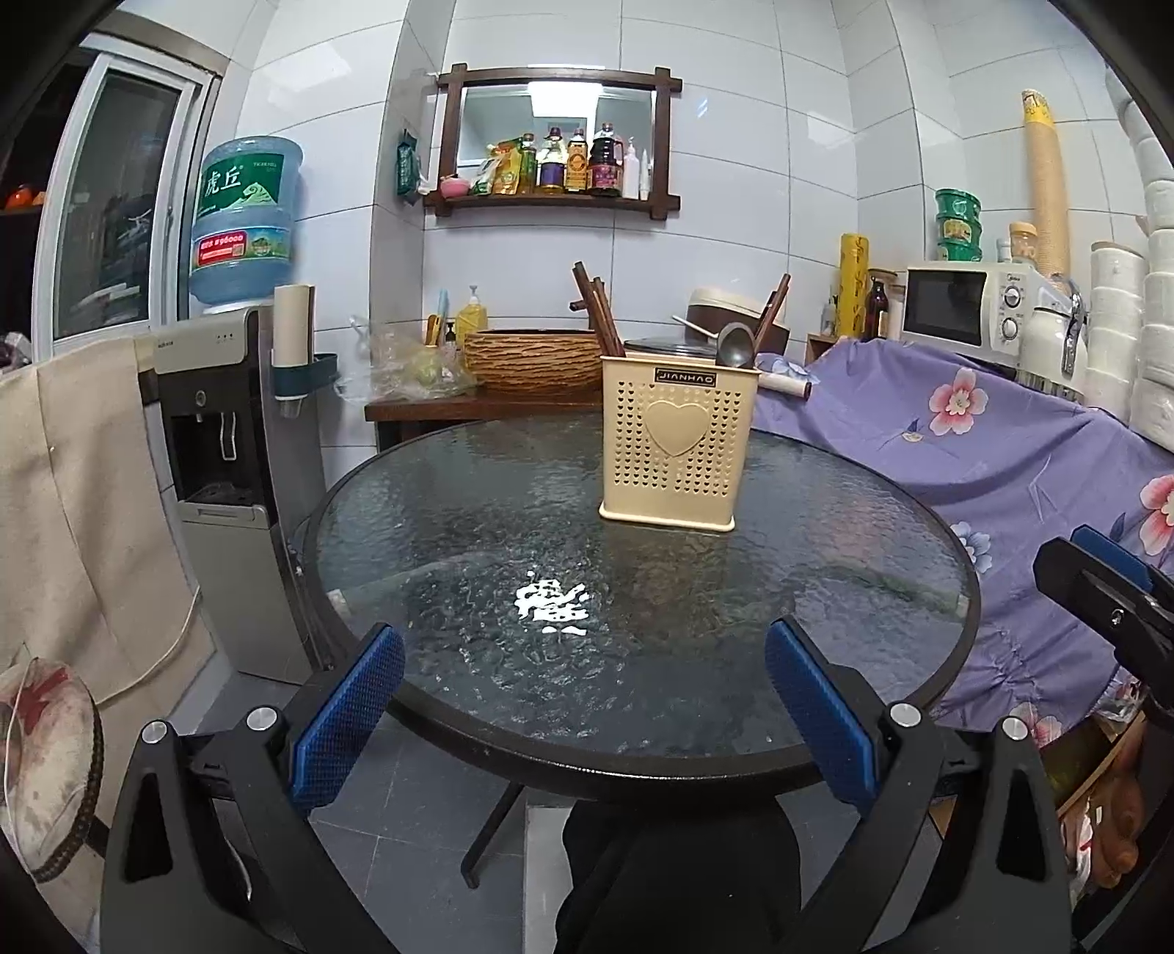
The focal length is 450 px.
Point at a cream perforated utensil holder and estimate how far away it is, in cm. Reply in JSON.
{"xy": [674, 439], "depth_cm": 39.7}
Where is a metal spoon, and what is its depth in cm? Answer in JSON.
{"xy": [734, 344], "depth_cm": 39.1}
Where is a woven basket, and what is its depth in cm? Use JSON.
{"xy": [536, 357], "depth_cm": 95.0}
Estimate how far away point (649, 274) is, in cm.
128.1
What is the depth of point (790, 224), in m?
1.213
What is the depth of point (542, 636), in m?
0.281
